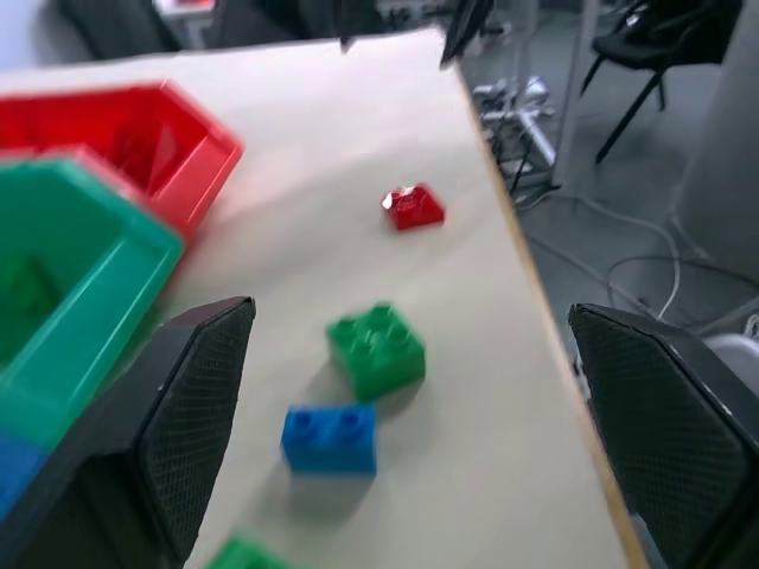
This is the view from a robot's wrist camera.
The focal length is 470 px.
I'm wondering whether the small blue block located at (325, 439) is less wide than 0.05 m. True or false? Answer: True
